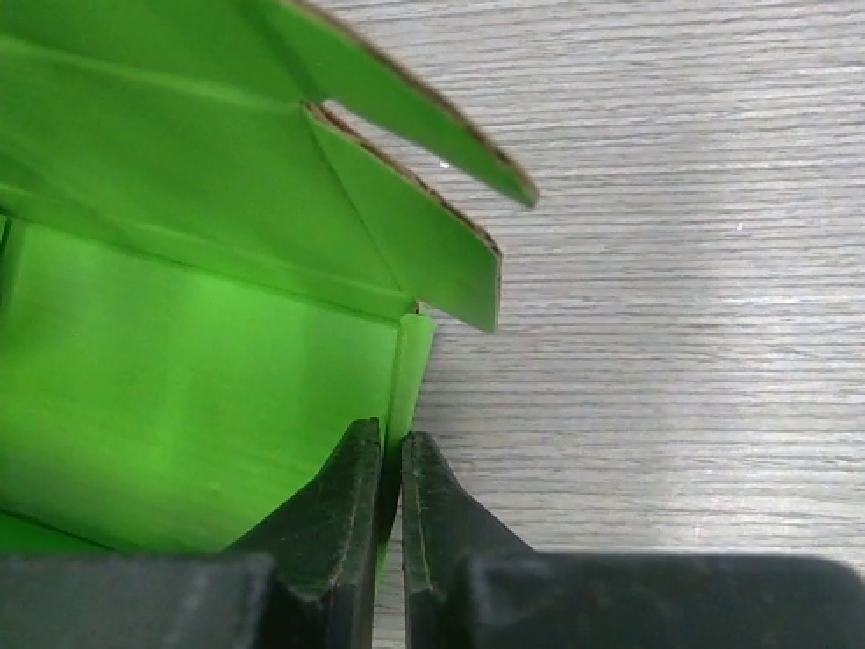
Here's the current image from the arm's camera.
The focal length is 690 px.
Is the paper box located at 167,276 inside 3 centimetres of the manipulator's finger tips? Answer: no
